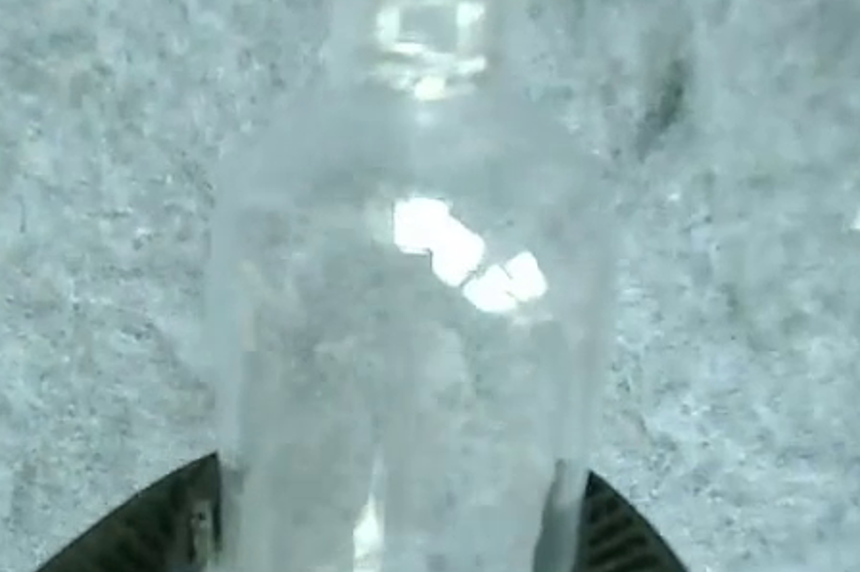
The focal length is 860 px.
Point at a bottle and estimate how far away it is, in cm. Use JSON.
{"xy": [413, 233], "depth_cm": 13.8}
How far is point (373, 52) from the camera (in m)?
0.130
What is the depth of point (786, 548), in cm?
17.9
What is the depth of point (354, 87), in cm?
13.2
